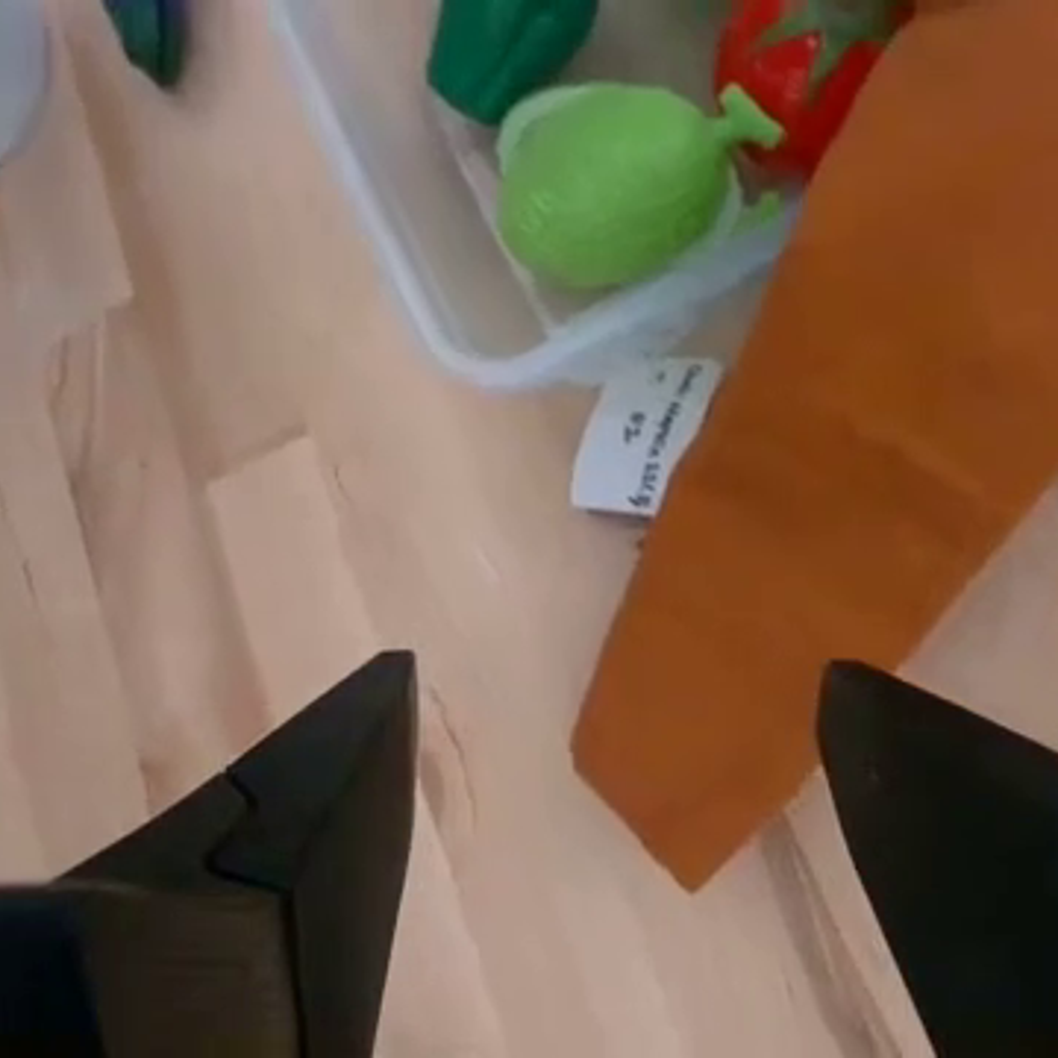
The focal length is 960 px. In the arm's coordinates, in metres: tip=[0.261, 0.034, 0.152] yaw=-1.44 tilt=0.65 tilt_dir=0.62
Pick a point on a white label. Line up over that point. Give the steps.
White label: at (650, 436)
Where the gripper would land: (740, 721)
Gap right in the picture ≈ -0.022 m
Gap up in the picture ≈ 0.078 m
Picture right, in the arm's axes = (cos(yaw), sin(yaw)) = (cos(-1.44), sin(-1.44)) = (0.130, -0.991)
Picture up, in the arm's axes = (-sin(yaw), cos(yaw)) = (0.991, 0.130)
Move = gap right · picture right + gap up · picture up = -0.022 · (0.130, -0.991) + 0.078 · (0.991, 0.130) = (0.074, 0.032) m
New position = tip + move = (0.261, 0.034) + (0.074, 0.032) = (0.335, 0.066) m
Length of the move = √(0.074² + 0.032²) = 0.081 m
Lined up before the move (within 0.02 m)? 0.081 ≥ 0.02, so no
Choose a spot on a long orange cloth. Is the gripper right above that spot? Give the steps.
Long orange cloth: at (965, 383)
Where the gripper would land: (740, 721)
Gap right in the picture ≈ 0.052 m
Gap up in the picture ≈ 0.069 m
Picture right, in the arm's axes = (cos(yaw), sin(yaw)) = (cos(-1.44), sin(-1.44)) = (0.130, -0.991)
Picture up, in the arm's axes = (-sin(yaw), cos(yaw)) = (0.991, 0.130)
Move = gap right · picture right + gap up · picture up = 0.052 · (0.130, -0.991) + 0.069 · (0.991, 0.130) = (0.075, -0.043) m
New position = tip + move = (0.261, 0.034) + (0.075, -0.043) = (0.336, -0.009) m
Length of the move = √(0.075² + (-0.043)²) = 0.086 m
Lined up (within 0.02 m)? 0.086 ≥ 0.02, so no
